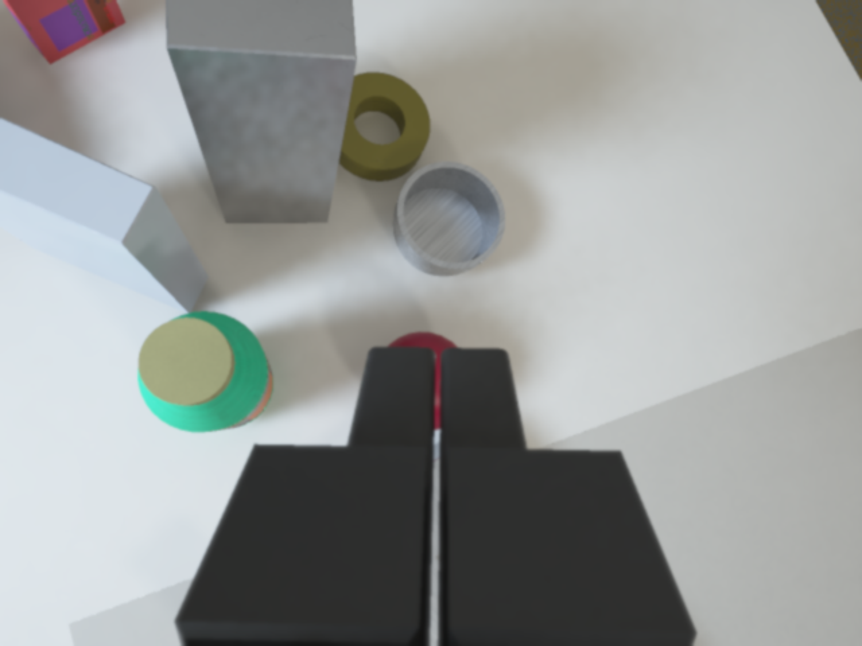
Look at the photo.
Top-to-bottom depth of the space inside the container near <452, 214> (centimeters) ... 2.8cm
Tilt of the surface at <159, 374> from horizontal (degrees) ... 0°
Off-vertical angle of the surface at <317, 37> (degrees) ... 90°
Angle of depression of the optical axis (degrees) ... 74°
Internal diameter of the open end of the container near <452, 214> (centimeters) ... 5.9cm
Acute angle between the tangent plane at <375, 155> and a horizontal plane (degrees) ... 0°
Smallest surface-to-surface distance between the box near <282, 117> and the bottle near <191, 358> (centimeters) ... 7.0cm
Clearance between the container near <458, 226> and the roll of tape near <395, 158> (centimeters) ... 1.0cm
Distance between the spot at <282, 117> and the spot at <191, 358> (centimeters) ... 10.1cm
